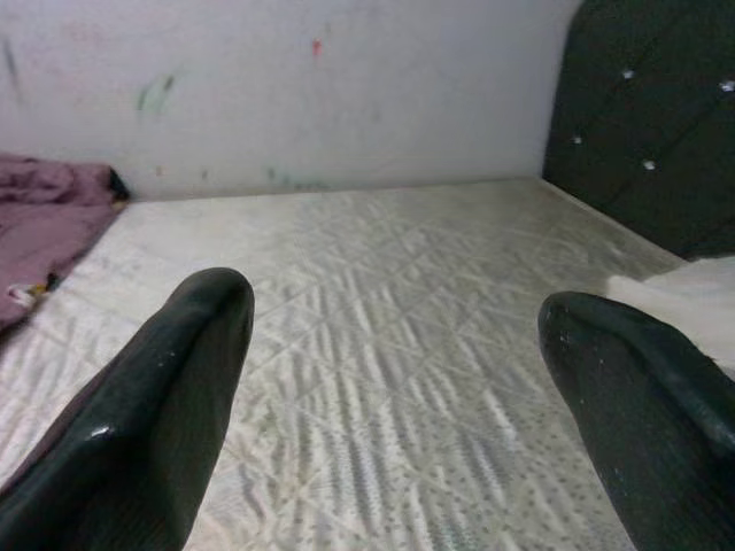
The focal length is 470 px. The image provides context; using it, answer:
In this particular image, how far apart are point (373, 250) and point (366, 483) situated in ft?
1.915

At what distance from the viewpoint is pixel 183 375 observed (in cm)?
6.8

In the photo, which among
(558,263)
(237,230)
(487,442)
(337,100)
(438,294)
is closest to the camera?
(487,442)

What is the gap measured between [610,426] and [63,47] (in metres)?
1.416

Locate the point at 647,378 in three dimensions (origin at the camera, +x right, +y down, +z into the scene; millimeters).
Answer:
(41, 16, 69)

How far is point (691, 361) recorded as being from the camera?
0.068m

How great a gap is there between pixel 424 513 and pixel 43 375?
0.576 metres

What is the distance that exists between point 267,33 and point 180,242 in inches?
22.66

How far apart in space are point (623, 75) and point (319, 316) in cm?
93.4

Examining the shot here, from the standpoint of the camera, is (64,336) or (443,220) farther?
(443,220)

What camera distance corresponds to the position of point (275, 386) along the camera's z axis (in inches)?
26.09

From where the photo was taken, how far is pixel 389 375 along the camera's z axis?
2.242 feet

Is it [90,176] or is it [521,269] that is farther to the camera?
[90,176]

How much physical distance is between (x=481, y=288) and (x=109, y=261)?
77.5 centimetres

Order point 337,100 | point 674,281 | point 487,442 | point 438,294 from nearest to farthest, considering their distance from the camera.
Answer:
point 487,442 < point 674,281 < point 438,294 < point 337,100

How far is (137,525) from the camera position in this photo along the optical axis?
6.1cm

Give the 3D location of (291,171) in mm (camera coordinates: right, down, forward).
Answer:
(-226, -289, 1352)

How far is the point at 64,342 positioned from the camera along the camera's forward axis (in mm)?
752

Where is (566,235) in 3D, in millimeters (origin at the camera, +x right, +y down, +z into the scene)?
(472, -85, 1115)

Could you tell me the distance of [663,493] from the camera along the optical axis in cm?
6.7

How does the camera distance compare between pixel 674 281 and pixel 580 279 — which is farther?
pixel 580 279

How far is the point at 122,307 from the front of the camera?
0.840 metres

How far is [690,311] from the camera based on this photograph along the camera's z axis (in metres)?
0.668
